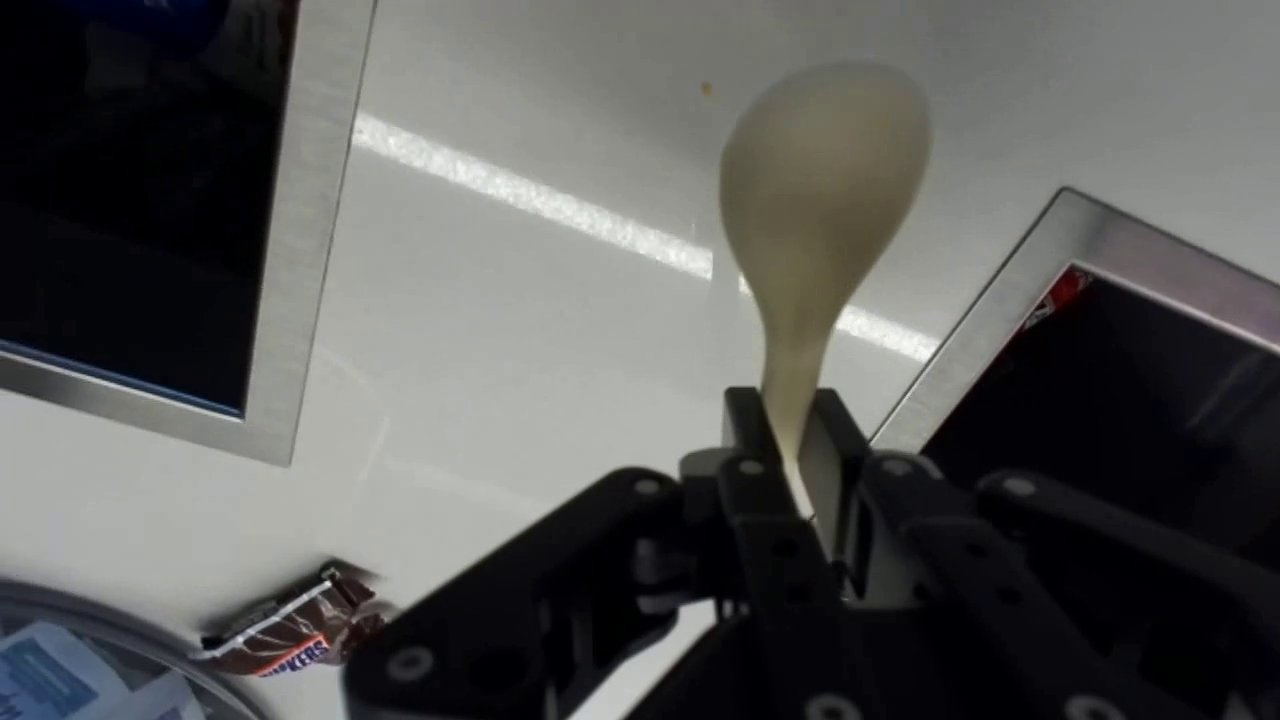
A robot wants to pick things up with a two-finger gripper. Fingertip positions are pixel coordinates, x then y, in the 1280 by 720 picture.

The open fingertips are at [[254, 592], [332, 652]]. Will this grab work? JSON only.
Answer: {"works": true}

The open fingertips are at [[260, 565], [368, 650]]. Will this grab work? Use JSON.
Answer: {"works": true}

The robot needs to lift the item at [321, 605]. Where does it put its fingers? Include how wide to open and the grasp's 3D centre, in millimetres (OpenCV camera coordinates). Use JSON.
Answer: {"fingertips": [[242, 591], [337, 657]], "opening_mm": 51, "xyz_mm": [-149, 110, 308]}

